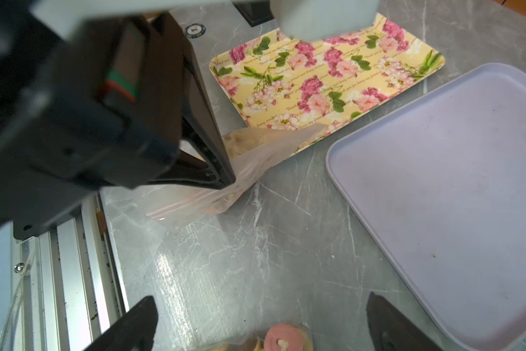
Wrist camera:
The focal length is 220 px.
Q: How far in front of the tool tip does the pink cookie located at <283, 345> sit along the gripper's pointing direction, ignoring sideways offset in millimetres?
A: 39 mm
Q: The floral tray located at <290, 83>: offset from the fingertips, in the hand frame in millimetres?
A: Right by 38 mm, up by 65 mm, forward by 293 mm
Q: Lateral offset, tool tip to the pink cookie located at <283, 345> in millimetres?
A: Right by 16 mm
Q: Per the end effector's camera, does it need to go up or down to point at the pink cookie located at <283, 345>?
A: Down
